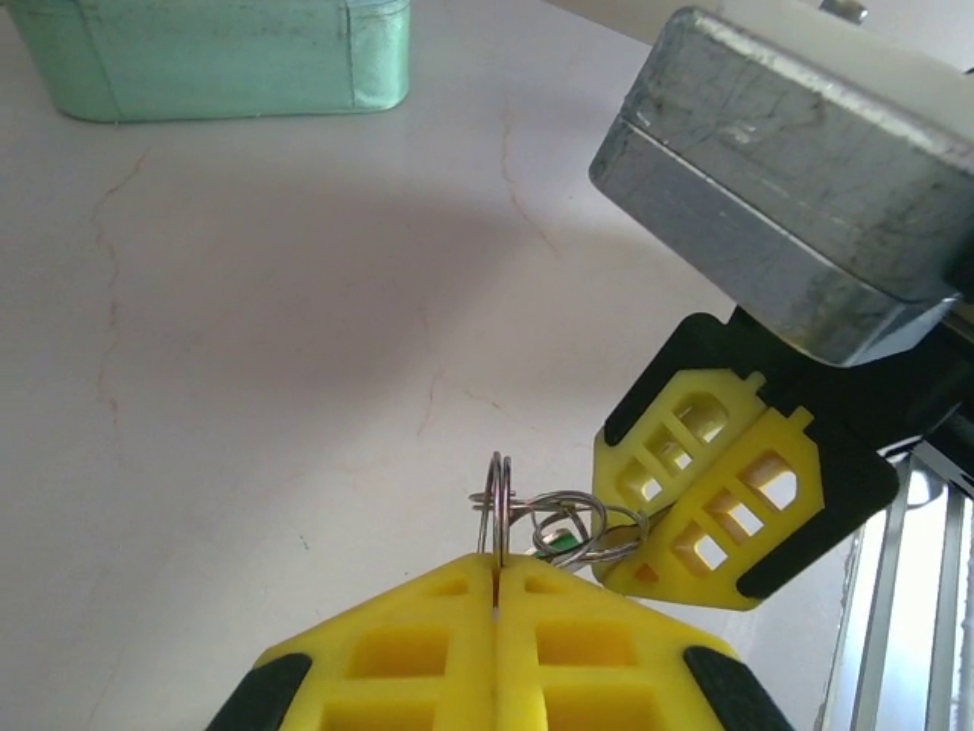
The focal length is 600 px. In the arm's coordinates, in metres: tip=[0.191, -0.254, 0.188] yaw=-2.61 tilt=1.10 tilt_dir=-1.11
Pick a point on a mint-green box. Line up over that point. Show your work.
Mint-green box: pixel (113, 60)
Going straight down, the gripper lands at: (436, 722)
Error right in the image ≈ -0.226 m
Error up in the image ≈ 0.348 m
Image right, in the arm's axes = (cos(yaw), sin(yaw)) = (cos(-2.61), sin(-2.61)) = (-0.862, -0.507)
Image up, in the arm's axes = (-sin(yaw), cos(yaw)) = (0.507, -0.862)
Move = error right × image right + error up × image up = -0.226 × (-0.862, -0.507) + 0.348 × (0.507, -0.862) = (0.371, -0.185) m
New position = tip + move = (0.191, -0.254) + (0.371, -0.185) = (0.562, -0.439) m
Length of the move = √(0.371² + (-0.185)²) = 0.415 m
Lined up before moving (within 0.02 m)? 0.415 ≥ 0.02, so no
